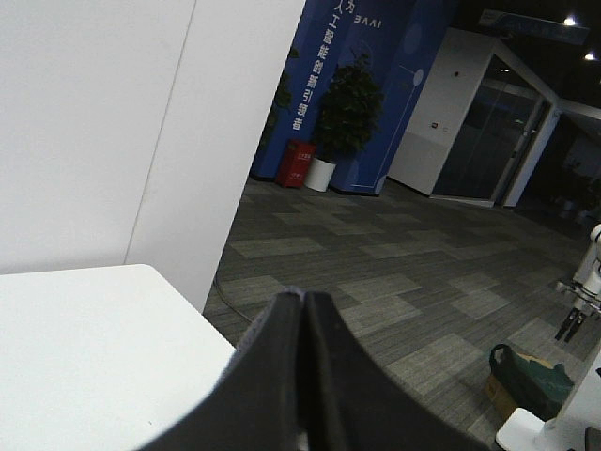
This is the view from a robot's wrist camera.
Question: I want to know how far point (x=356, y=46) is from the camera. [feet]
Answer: Approx. 18.9 ft

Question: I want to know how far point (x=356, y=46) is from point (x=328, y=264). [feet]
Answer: Approx. 10.7 ft

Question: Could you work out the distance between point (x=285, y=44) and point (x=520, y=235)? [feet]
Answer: Approx. 21.6 ft

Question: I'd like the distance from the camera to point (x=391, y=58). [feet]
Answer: Approx. 20.2 ft

